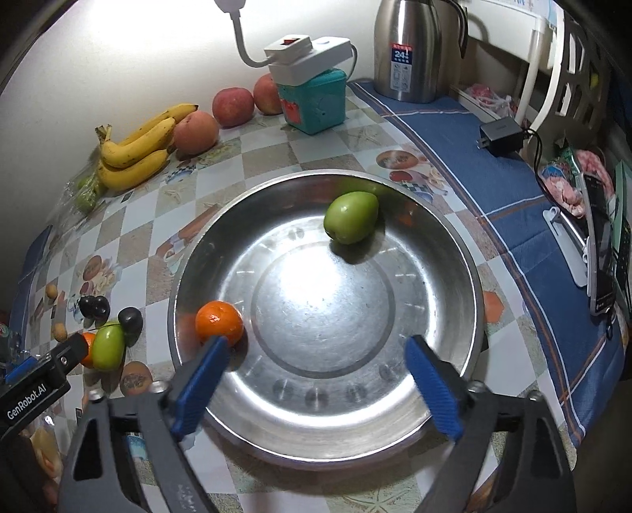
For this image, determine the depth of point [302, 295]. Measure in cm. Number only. 19.5
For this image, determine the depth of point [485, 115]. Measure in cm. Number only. 32.8
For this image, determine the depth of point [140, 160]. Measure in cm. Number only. 29.1
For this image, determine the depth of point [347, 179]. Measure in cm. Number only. 20.7
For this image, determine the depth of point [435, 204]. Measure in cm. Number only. 22.3
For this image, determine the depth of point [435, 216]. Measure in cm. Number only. 17.7
